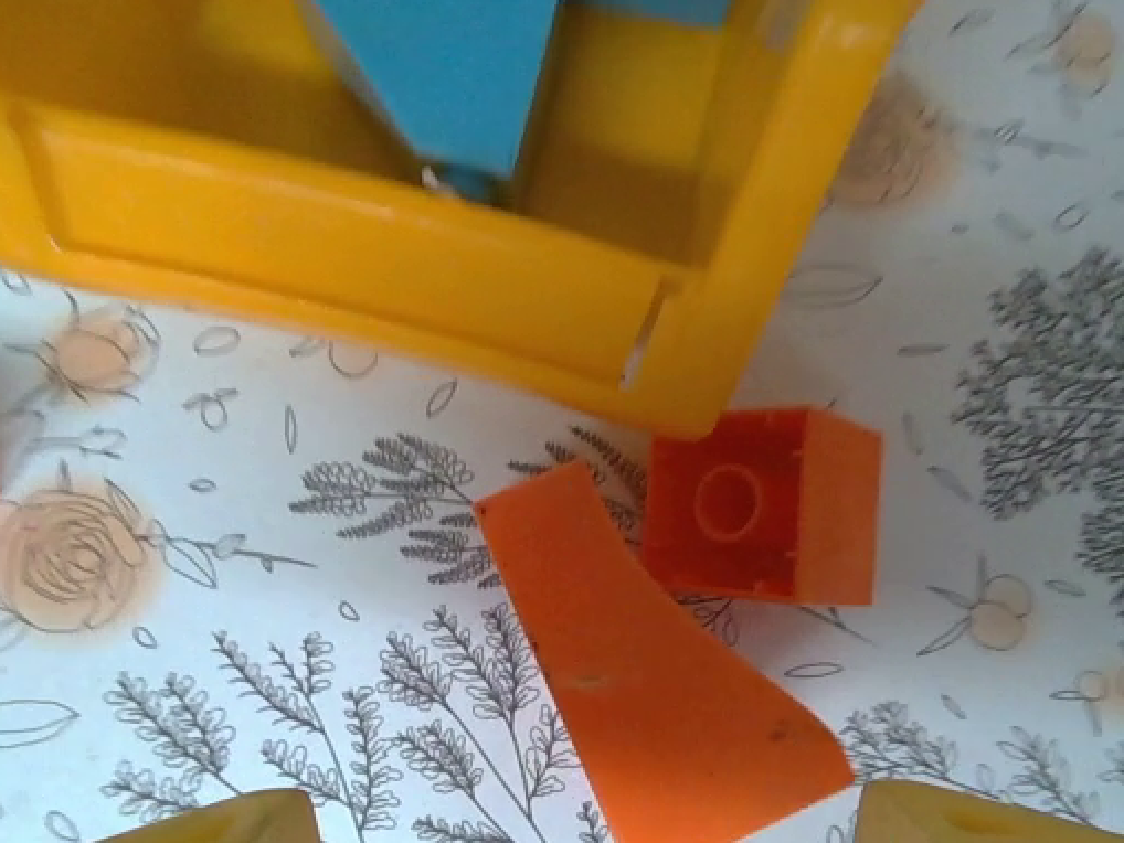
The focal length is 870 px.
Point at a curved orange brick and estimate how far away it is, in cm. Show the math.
Position in the image: (696, 751)
Endpoints: (575, 463), (746, 834)
Apparent size = sqrt((746 - 575)^2 + (834 - 463)^2) = 409 px
Physical size: about 6.2 cm
Depth = focal length * physical size / apparent size = 870 * 6.2 / 409 = 13.2 cm
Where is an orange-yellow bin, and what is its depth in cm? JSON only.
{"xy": [142, 133], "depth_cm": 11.8}
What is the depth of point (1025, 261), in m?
0.172
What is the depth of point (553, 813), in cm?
16.0
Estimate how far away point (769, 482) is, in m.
0.141
